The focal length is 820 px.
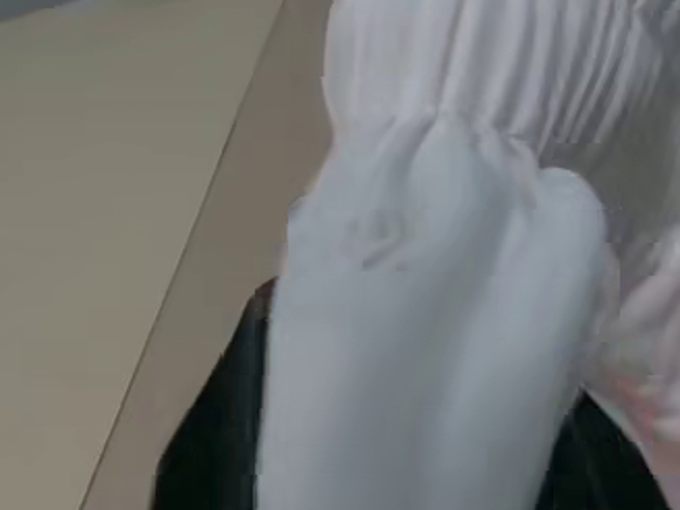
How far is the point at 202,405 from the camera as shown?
0.073 m

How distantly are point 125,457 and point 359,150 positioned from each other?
0.259 metres

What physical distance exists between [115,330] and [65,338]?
0.026 m

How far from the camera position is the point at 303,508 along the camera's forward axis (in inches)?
2.37

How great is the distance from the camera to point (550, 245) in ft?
0.212

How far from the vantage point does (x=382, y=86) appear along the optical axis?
74mm

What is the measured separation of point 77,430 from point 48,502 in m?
0.032

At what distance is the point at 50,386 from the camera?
345 millimetres

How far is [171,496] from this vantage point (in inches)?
2.55

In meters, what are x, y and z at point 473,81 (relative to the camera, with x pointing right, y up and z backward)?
(0.012, 0.016, -0.074)

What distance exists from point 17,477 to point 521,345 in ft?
0.972

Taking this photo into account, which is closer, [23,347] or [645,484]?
[645,484]

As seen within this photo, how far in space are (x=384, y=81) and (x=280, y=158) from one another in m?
0.354

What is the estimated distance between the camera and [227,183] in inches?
16.60

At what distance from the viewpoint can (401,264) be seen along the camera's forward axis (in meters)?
0.062

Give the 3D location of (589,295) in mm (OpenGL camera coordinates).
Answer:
(19, -3, -64)

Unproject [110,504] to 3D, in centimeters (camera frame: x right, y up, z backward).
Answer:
(-8.1, -8.8, -28.5)

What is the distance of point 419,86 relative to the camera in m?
0.073
